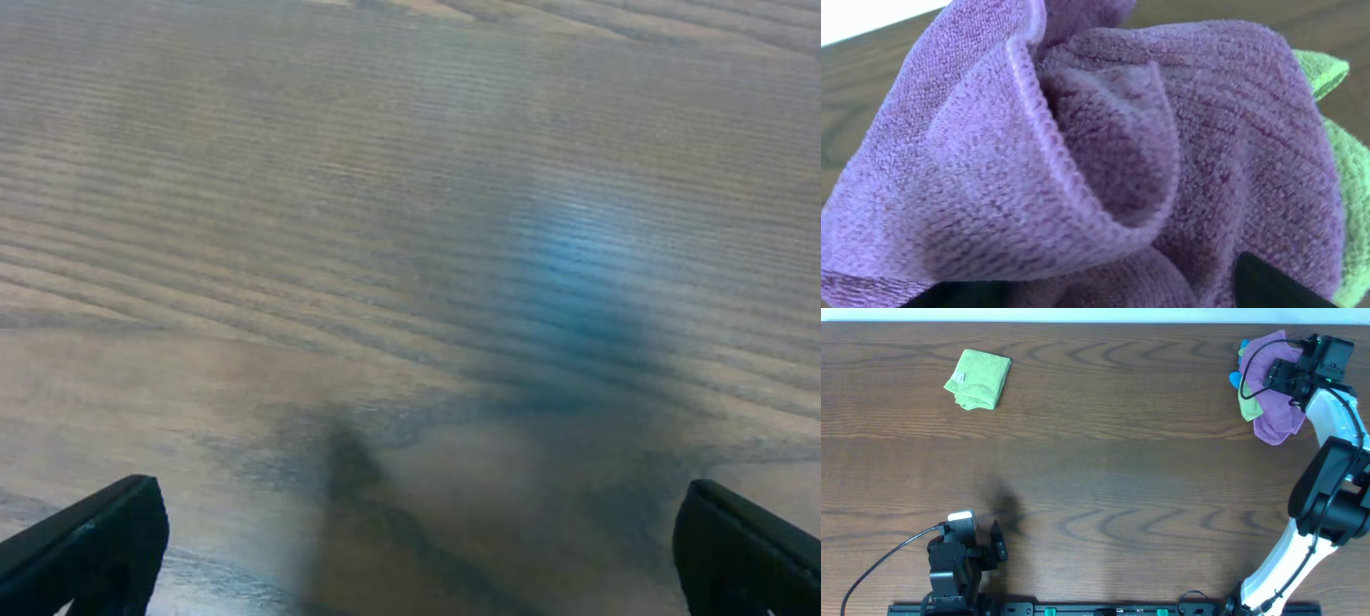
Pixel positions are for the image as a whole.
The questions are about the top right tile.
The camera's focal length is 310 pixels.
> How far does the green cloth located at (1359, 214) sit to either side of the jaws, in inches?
Right 3.8 in
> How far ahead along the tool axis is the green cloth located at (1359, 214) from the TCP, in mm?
27 mm
